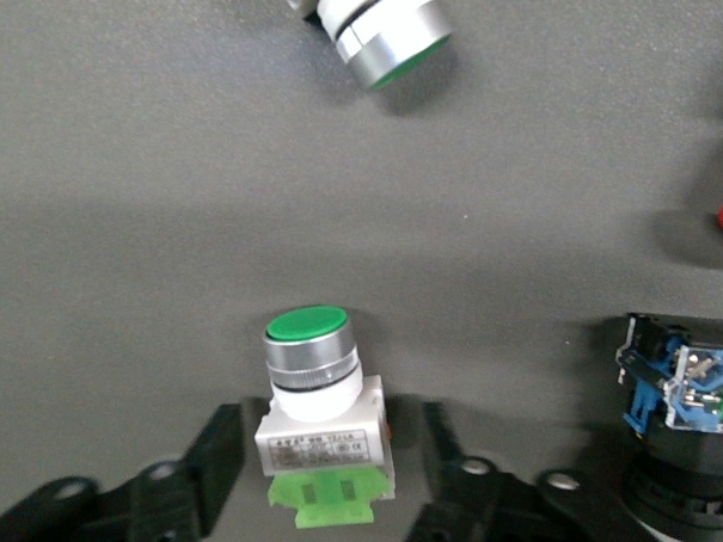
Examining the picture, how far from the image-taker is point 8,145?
0.474ft

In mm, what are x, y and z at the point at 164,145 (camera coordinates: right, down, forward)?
(-61, -39, 142)

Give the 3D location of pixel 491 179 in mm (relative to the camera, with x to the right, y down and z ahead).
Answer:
(39, -27, 139)

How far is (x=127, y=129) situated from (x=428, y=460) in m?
0.142

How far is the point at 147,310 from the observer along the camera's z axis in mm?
156

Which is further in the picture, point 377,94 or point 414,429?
point 414,429

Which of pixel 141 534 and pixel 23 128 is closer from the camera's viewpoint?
pixel 141 534

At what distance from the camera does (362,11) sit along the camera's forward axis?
107 millimetres

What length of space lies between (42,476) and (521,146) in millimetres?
210

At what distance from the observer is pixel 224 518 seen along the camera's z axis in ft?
0.580

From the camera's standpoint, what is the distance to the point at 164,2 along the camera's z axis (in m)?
0.131

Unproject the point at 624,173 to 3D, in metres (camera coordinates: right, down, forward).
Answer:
(0.078, -0.029, 0.136)

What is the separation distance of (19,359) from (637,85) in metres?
0.220

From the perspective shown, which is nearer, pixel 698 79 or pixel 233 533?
pixel 698 79

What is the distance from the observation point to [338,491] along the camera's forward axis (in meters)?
0.137

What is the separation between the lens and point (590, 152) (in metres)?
0.135

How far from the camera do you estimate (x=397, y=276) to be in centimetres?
14.8

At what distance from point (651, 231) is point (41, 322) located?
20.3 centimetres

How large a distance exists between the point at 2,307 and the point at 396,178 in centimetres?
14.2

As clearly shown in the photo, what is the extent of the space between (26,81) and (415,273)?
0.133m

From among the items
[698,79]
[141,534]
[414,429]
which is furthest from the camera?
[414,429]

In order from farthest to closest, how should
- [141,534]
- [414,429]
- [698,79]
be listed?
[414,429] > [698,79] > [141,534]

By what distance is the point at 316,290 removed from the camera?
15.1 cm
